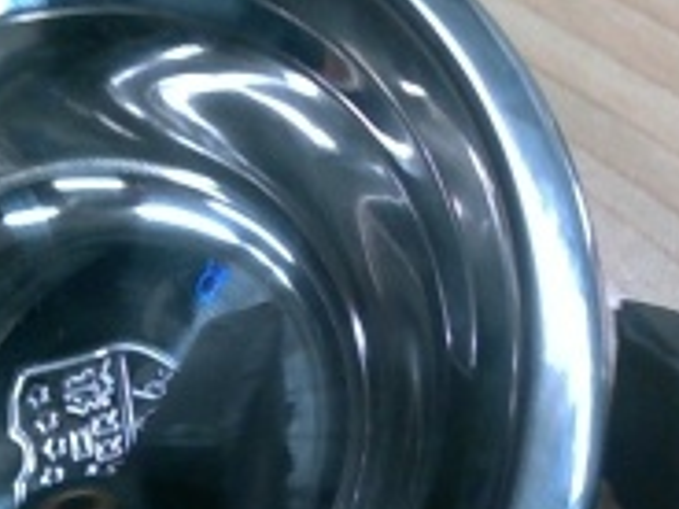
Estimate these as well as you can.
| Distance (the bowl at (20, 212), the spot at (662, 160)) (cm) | 9.9 |
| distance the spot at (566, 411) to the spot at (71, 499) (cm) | 4.3 |
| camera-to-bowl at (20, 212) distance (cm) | 11.8 |
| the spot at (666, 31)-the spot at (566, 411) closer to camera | spot at (566, 411) |
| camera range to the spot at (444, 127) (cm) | 9.2 |
